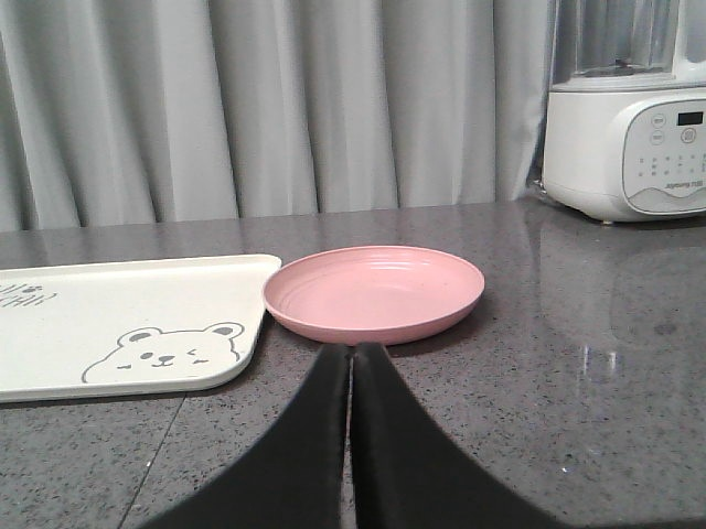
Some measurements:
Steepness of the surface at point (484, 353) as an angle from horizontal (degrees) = 0 degrees
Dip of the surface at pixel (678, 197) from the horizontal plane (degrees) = 87 degrees
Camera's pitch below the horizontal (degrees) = 19 degrees
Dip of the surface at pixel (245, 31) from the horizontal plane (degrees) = 90 degrees
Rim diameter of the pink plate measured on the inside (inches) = 7 in
